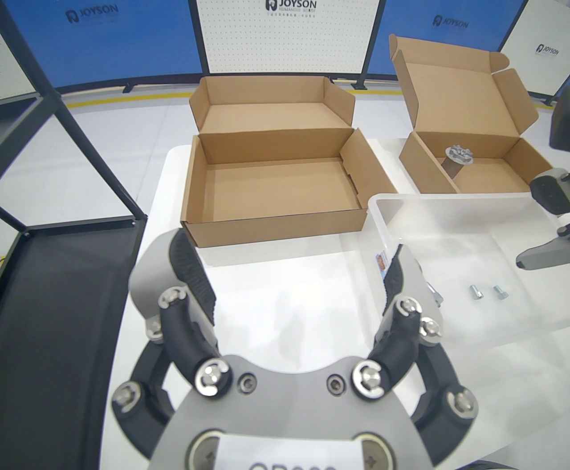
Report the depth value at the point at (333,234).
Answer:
About 35.8 cm.
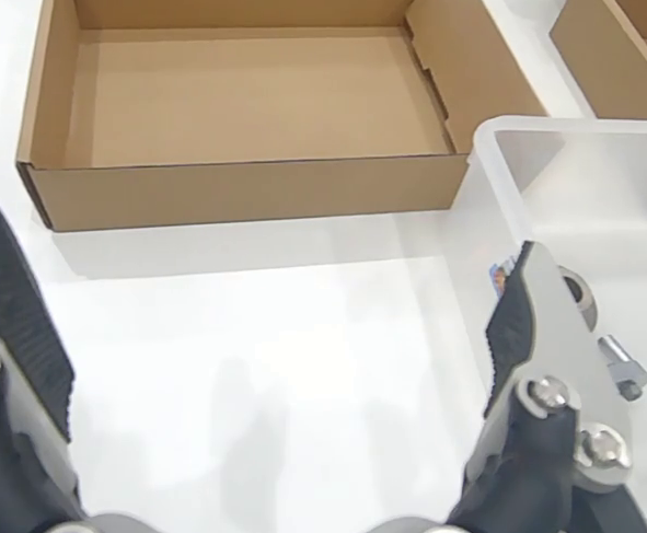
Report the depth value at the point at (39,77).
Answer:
About 28.0 cm.
